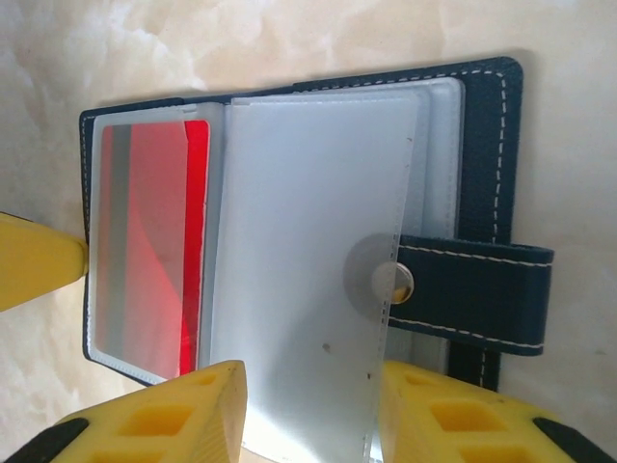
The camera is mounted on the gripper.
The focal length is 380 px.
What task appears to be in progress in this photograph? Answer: The gripper appears to be handling the clear plastic pages of an open card holder.
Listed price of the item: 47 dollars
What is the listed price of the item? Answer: 47 dollars
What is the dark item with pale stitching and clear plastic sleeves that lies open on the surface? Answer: A card holder
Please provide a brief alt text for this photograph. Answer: Yellow gripper above an open card holder
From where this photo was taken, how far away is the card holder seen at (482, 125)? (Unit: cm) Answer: 8.5 cm.
